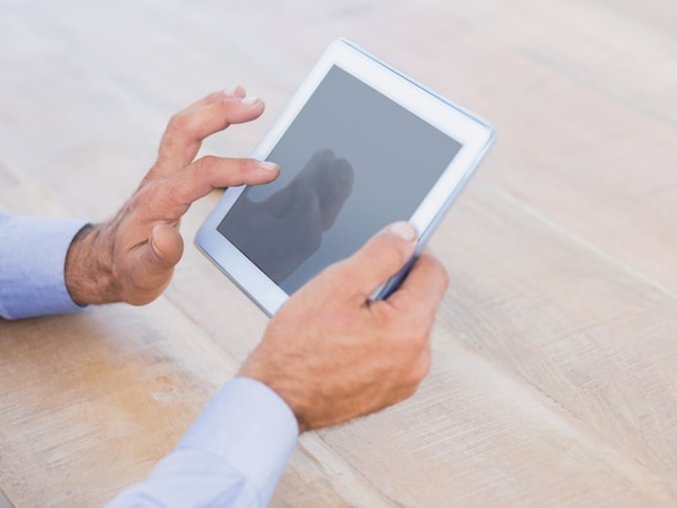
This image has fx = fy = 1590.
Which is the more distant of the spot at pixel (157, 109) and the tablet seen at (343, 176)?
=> spot at pixel (157, 109)
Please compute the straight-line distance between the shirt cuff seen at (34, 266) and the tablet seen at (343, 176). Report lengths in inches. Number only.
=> 11.2
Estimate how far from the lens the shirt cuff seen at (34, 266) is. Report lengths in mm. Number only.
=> 1278
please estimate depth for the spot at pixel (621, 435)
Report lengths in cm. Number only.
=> 113.3
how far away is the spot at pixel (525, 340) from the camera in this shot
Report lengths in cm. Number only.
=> 122.2
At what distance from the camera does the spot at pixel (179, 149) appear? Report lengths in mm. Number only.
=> 1236
